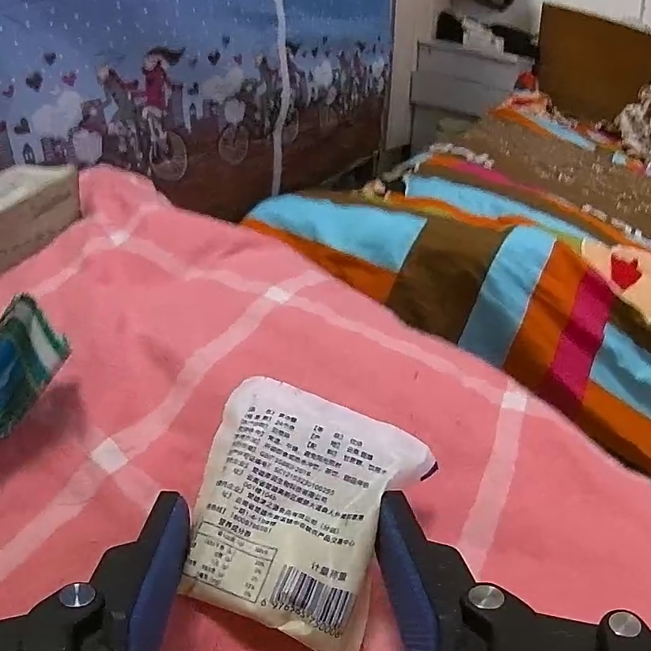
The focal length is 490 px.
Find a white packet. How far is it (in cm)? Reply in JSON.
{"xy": [302, 505], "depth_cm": 11.2}
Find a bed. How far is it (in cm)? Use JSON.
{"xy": [634, 291], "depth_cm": 37.2}
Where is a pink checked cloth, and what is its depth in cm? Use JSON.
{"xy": [279, 340], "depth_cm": 18.1}
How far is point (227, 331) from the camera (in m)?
0.184
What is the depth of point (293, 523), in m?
0.111
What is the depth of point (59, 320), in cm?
19.5
